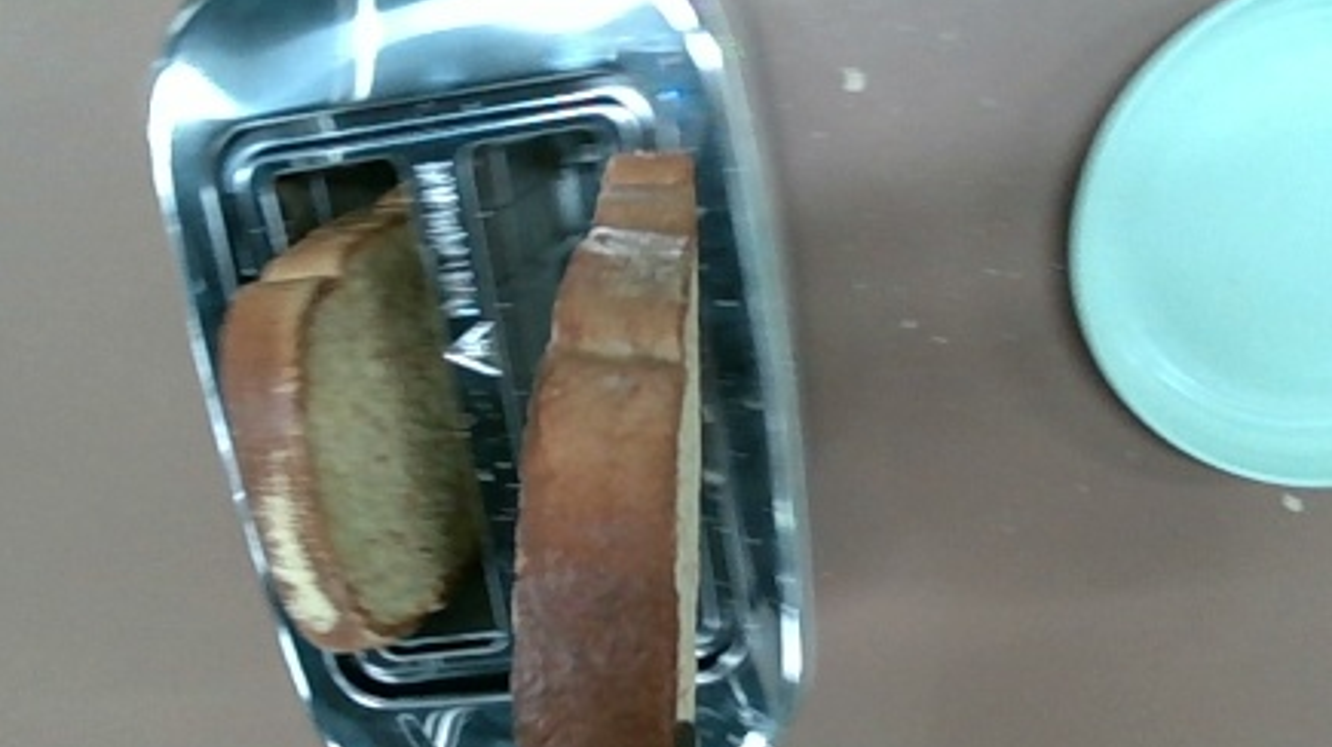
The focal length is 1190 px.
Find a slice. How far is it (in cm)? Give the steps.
Location: (347, 433)
Endpoints: (304, 236), (393, 639)
Size in pixels = √((393 − 304)² + (639 − 236)²) = 413 px
Real size ≈ 10.5 cm
Distance from the camera = focal length × real size ÷ size in pixels = 1190 × 10.5 ÷ 413 = 30.3 cm
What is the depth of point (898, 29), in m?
0.45
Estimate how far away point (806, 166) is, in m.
0.47
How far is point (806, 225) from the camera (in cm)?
47.6
